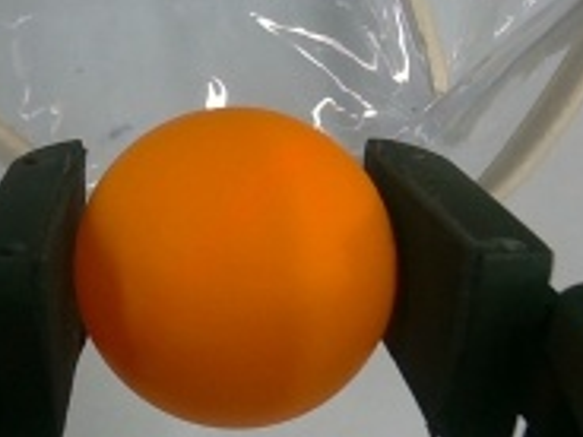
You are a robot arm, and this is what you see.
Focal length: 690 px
Give the depth of the spot at pixel <470, 90> relative to the camera. Use millimetres. No need to be exact. Tell me briefly.

349 millimetres or so.

How far off is the spot at pixel <11, 397> from whoever took this picture (millimetres)? No need to be exact. Tell me briefly.

The depth is 77 millimetres.

Can you tell how far the spot at pixel <121, 106> is from the camera (millimetres)? No need to be exact. Tell me briefly.

Maybe 325 millimetres.

Estimate the distance between the camera and the spot at pixel <467, 261>. Use millimetres. No need to be exact. Tell me briefly.

I'd say 82 millimetres.

the spot at pixel <422, 296> further than 200 millimetres from cam
(yes/no)

no

Is the spot at pixel <448, 318> more than 40 millimetres from where the picture was taken? (yes/no)

yes

What's the z-distance of the spot at pixel <277, 194> from the camera (millimetres)? No need to be exact. Tell me briefly.

88 millimetres.

Say how far the spot at pixel <11, 397> is from the spot at pixel <470, 90>. Use millimetres. No need to be exact. Tell me briefly.

Looks like 308 millimetres.

